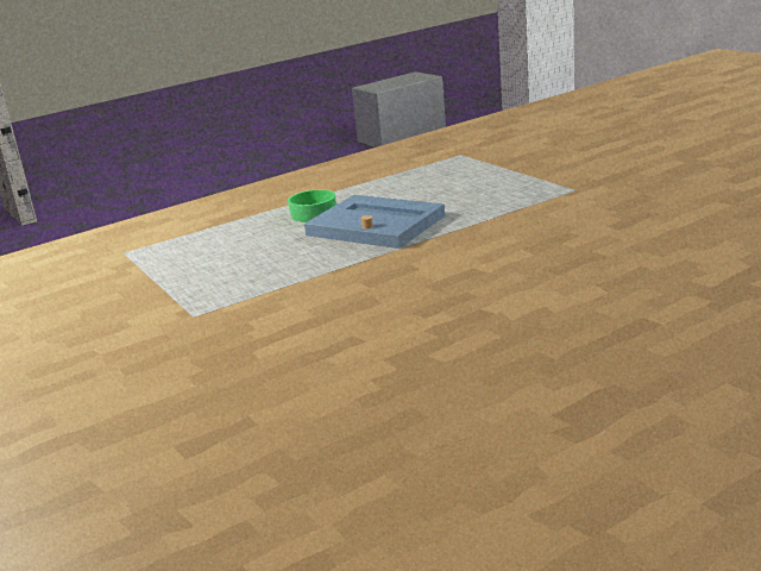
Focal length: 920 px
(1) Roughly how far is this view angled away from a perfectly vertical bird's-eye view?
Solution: 66°
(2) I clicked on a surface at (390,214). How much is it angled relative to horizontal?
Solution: 5°
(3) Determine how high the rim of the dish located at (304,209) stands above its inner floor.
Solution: 1.5 cm
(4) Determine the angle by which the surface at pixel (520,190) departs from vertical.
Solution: 90°
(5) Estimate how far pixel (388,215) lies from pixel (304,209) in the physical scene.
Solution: 9.7 cm
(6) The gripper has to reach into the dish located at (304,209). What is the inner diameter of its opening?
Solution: 4.7 cm
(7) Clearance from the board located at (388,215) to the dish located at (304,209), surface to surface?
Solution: 0.4 cm
